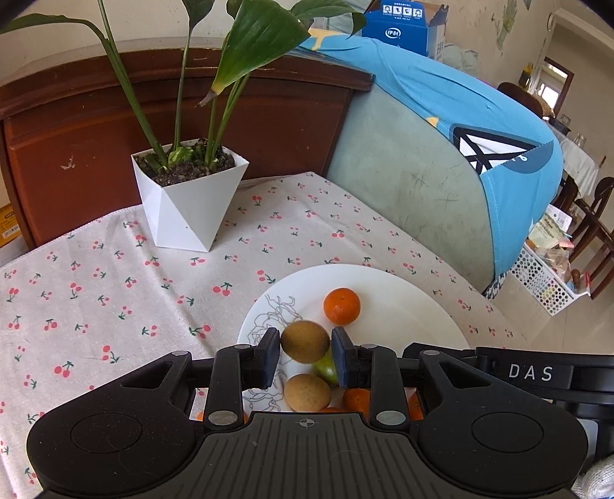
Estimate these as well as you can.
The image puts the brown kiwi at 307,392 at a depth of 6.5 inches.
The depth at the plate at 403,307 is 10.3 inches.
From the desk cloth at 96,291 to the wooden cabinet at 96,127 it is 5.8 inches.
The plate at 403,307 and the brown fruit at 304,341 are 6.0 inches apart.
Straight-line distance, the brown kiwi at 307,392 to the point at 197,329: 3.8 inches.
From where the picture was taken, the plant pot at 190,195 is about 8.3 inches away.
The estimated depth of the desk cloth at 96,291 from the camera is 7.8 inches.
